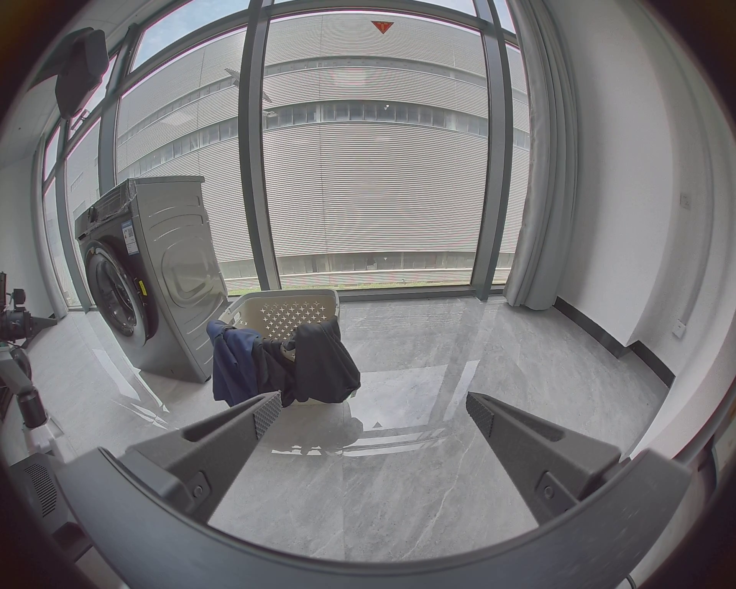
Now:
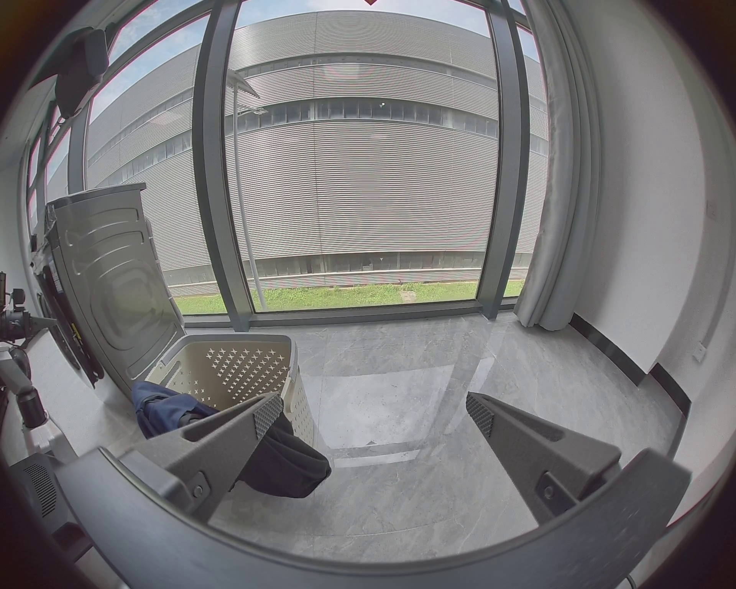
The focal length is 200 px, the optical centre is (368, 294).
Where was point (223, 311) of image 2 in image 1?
[253, 292]
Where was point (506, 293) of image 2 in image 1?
[495, 281]
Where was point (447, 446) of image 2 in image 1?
[445, 383]
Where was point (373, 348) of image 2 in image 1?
[385, 318]
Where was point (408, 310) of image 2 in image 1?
[412, 291]
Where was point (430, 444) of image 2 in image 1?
[431, 381]
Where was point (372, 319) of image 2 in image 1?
[383, 298]
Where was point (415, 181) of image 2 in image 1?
[418, 185]
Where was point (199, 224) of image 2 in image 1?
[238, 216]
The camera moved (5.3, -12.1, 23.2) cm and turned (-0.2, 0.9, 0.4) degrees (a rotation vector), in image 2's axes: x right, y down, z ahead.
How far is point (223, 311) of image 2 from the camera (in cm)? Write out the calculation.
In image 1: (253, 292)
Lens distortion: too large to triangulate
Estimated depth: about 107.6 cm
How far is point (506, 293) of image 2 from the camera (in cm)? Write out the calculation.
In image 1: (495, 281)
Lens distortion: too large to triangulate
Estimated depth: about 116.7 cm
